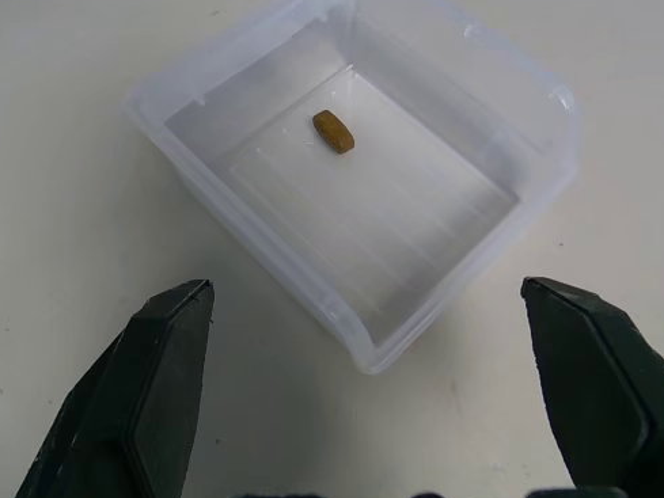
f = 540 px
Q: Estimate the true distance between the surface at (622, 375) and the brown pill at pixel (334, 130). Measure in cm. A rough figure will do. Answer in JSON.
A: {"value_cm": 14}
Q: Estimate depth: the brown pill at pixel (334, 130). Measure in cm. A rough figure will do. Answer in JSON.
A: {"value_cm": 21}
Q: Is the surface at (162, 438) in front of the surface at (307, 345), as seen from the camera? Answer in JSON.
A: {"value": true}
Q: Check whether the distance from the camera to the surface at (622, 375) is below 4 cm. Answer in JSON.
A: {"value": false}
Q: Please report the distance between the lens and the surface at (26, 301). Measure in cm. A rough figure will do. Answer in JSON.
A: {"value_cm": 18}
